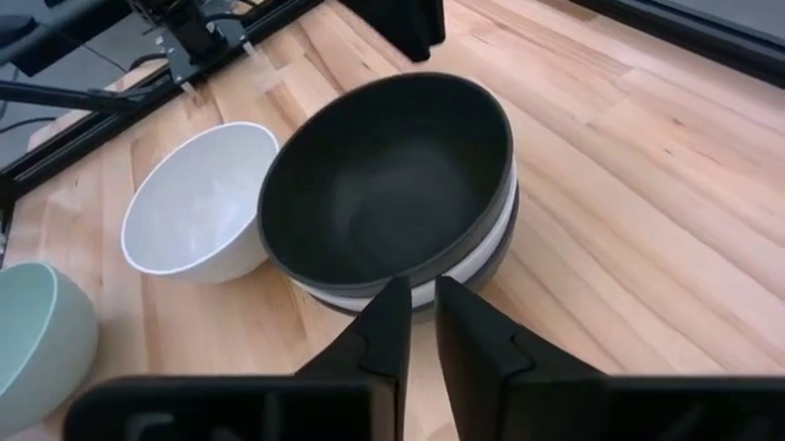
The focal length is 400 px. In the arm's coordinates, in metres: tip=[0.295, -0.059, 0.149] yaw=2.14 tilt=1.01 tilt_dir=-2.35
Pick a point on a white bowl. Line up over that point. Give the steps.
White bowl: pixel (201, 201)
Spot straight below the gripper: (499, 405)
Gap right in the image ≈ -0.244 m
Gap up in the image ≈ 0.186 m
Image right, in the arm's axes = (cos(yaw), sin(yaw)) = (cos(2.14), sin(2.14)) = (-0.539, 0.842)
Image up, in the arm's axes = (-sin(yaw), cos(yaw)) = (-0.842, -0.539)
Move = gap right · image right + gap up · image up = -0.244 · (-0.539, 0.842) + 0.186 · (-0.842, -0.539) = (-0.025, -0.306) m
Target = tip + move = (0.295, -0.059) + (-0.025, -0.306) = (0.270, -0.365) m
Distance to move = √((-0.025)² + (-0.306)²) = 0.307 m
Lined up already (within 0.02 m)? 0.307 ≥ 0.02, so no
